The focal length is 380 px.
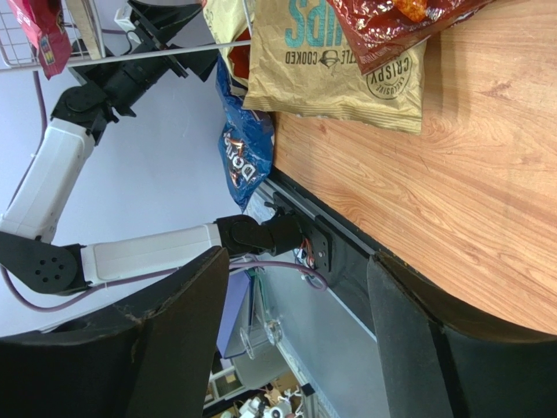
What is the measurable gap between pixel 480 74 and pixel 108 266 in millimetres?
502

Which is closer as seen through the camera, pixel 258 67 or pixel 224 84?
pixel 258 67

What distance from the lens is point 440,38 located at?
28.9 cm

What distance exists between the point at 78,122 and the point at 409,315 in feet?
1.963

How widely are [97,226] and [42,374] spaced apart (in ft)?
2.799

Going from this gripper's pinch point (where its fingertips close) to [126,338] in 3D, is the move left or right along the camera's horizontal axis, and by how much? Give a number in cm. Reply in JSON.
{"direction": "left", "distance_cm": 3.2}

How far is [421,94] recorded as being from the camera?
0.288 m

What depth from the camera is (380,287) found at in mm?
113

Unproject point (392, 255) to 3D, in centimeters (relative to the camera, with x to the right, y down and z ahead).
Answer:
(13.7, 5.5, 44.2)

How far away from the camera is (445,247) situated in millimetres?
354

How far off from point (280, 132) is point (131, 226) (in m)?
0.432

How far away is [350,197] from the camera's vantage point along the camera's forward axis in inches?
19.24

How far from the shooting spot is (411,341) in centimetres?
8.2

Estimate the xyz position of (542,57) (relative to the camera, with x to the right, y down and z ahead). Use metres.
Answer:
(0.166, -0.095, 0.225)

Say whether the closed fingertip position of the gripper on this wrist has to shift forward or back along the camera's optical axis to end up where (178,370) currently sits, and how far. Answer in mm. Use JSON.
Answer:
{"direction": "back", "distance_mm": 59}

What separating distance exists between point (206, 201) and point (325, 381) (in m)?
0.488

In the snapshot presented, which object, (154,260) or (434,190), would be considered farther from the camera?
(154,260)

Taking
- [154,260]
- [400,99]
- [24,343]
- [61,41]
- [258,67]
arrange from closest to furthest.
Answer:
[24,343]
[400,99]
[61,41]
[258,67]
[154,260]

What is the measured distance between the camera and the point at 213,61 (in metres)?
0.648

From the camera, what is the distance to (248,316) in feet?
3.579

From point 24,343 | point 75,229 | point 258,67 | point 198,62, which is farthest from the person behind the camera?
point 75,229

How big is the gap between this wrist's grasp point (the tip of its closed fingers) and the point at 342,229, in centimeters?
40.3

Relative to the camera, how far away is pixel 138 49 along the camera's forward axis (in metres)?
0.587

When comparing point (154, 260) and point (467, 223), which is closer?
point (467, 223)

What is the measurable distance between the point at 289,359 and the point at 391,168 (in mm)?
792

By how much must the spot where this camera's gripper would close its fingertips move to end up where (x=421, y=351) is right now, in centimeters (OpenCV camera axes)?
(2.3, 1.3, -7.4)

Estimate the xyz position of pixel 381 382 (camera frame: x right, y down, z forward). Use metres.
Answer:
(0.156, 0.262, 0.554)
